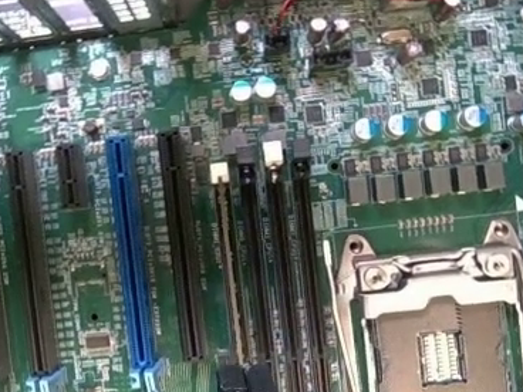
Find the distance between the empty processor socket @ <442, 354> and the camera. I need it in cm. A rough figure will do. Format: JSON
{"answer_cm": 22}

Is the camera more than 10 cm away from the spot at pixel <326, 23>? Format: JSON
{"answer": true}

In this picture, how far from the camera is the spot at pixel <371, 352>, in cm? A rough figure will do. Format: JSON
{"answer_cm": 22}

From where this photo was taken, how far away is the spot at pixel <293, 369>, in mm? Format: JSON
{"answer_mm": 218}

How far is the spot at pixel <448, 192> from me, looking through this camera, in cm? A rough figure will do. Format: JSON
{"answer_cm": 22}

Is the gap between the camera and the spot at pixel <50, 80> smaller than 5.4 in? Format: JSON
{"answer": false}

